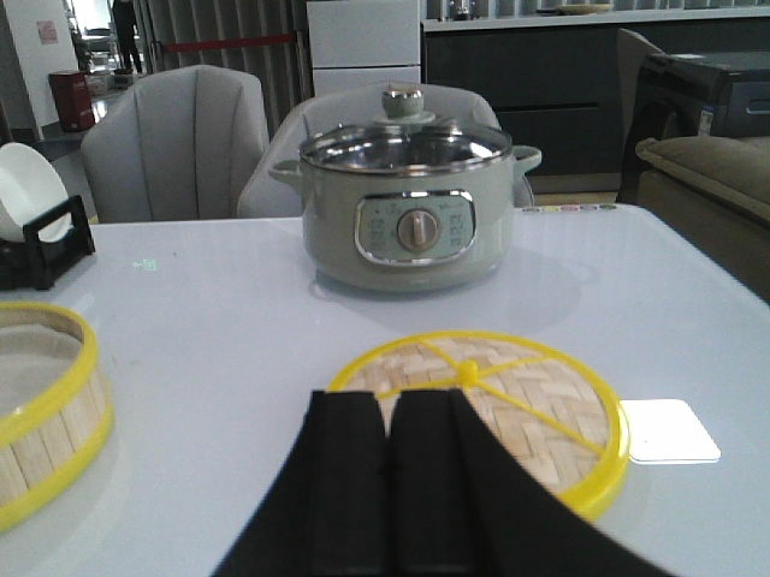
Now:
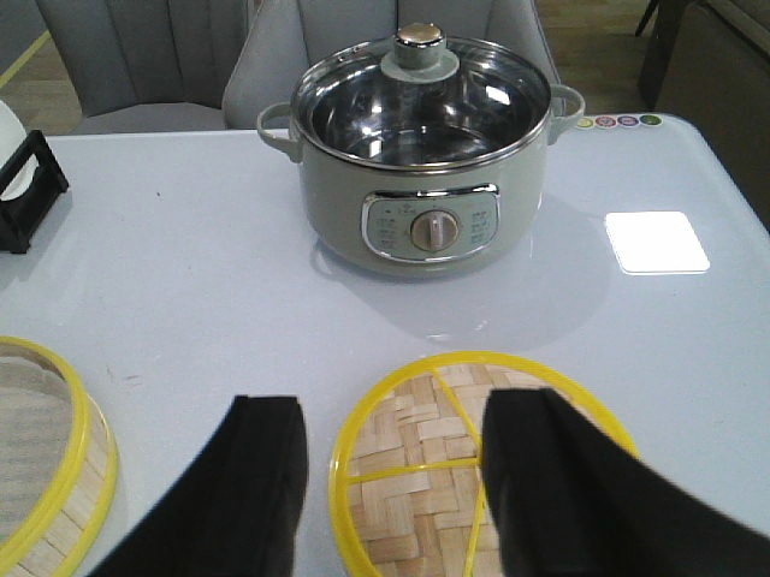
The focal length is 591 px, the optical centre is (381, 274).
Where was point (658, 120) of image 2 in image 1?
[615, 207]
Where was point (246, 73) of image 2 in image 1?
[259, 180]
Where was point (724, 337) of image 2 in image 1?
[691, 326]
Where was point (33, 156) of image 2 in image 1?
[69, 214]
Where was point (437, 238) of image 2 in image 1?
[420, 236]
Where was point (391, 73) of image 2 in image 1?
[380, 120]
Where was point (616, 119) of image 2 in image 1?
[579, 206]
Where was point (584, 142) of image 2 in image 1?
[551, 218]
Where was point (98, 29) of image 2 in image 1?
[130, 186]
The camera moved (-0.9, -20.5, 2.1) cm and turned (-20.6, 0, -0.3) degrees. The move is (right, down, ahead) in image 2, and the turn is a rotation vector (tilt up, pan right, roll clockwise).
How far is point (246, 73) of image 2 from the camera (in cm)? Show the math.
Same point in image 1: (259, 180)
Lens distortion: small
Corrected for the turn = (259, 180) rotated by (20.6, 0, 0.3) degrees = (244, -63)
Disparity in y = -63 - 73 = -136 px
Pixels from centre = -63 - 274 = -337 px
Depth = (focal length · move down - pixels from centre · move ahead) / disparity = (591 · (-20.5) - (-337) · 2.1) / (-136) = (-12115.5 - (-707.7)) / (-136) = -11407.8 / (-136) = 83.9 cm
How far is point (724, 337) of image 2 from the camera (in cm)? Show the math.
Same point in image 1: (691, 326)
Lens distortion: small
Corrected for the turn = (691, 326) rotated by (20.6, 0, 0.3) degrees = (702, 111)
Disparity in y = 111 - 337 = -226 px
Pixels from centre = 111 - 274 = -163 px
Depth = (focal length · move down - pixels from centre · move ahead) / disparity = (591 · (-20.5) - (-163) · 2.1) / (-226) = (-12115.5 - (-342.3)) / (-226) = -11773.2 / (-226) = 52.1 cm
